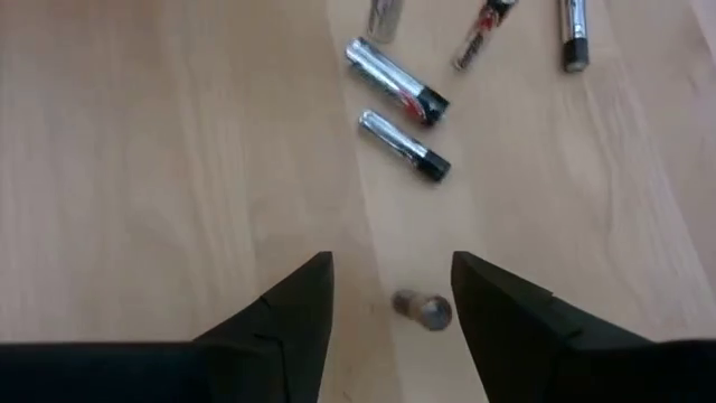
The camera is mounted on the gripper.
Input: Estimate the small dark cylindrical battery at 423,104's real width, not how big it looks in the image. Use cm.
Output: 1.1 centimetres
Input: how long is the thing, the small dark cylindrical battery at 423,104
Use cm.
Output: 5.0 centimetres
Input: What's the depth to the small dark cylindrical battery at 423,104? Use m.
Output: 0.151 metres
